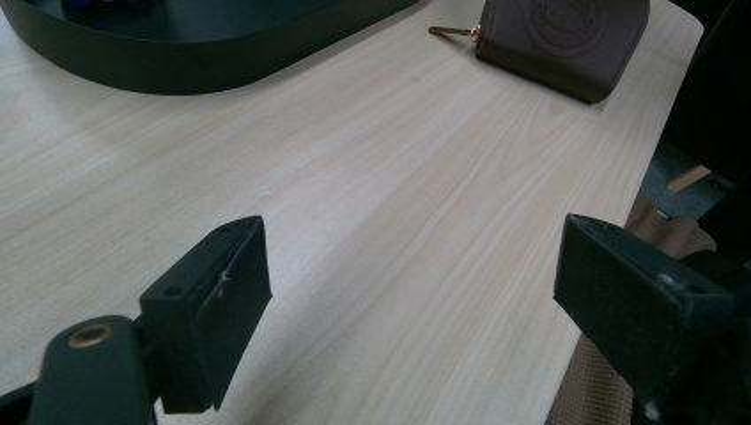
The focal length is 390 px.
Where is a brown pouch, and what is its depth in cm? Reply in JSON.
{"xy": [564, 41], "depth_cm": 26.5}
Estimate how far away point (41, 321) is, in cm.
12.4
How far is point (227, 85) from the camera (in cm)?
19.3
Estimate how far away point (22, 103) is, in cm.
16.2
